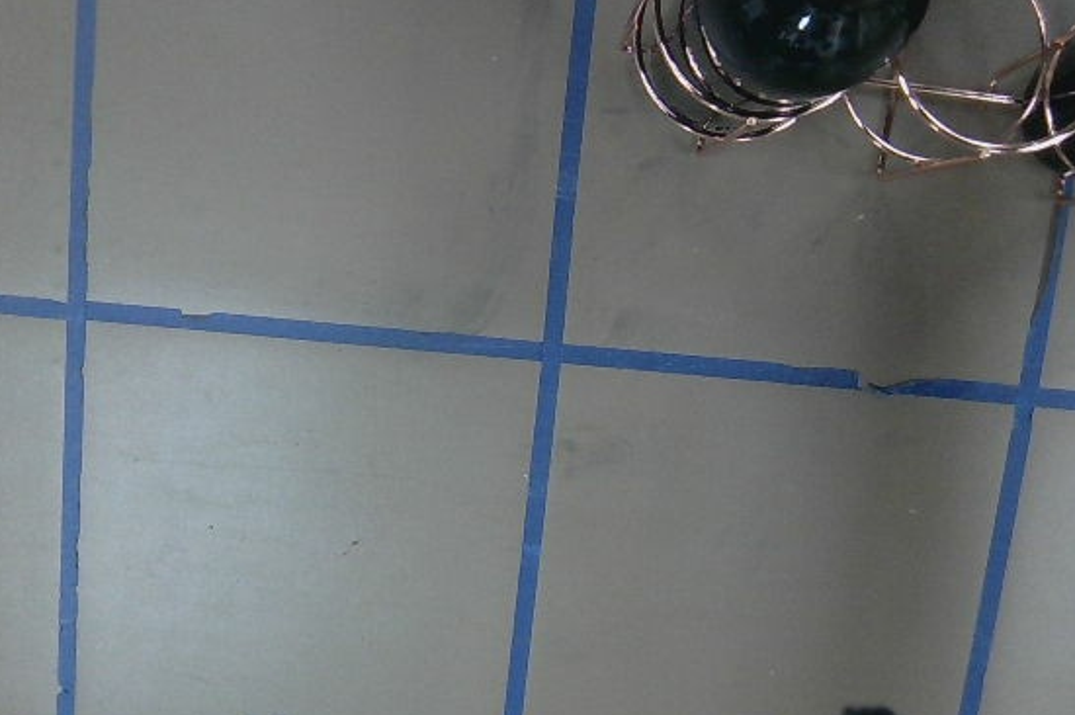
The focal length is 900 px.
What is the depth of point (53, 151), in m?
0.451
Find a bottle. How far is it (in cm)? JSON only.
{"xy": [802, 12], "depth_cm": 26.6}
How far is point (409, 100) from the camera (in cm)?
44.0
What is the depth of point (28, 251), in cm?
45.9
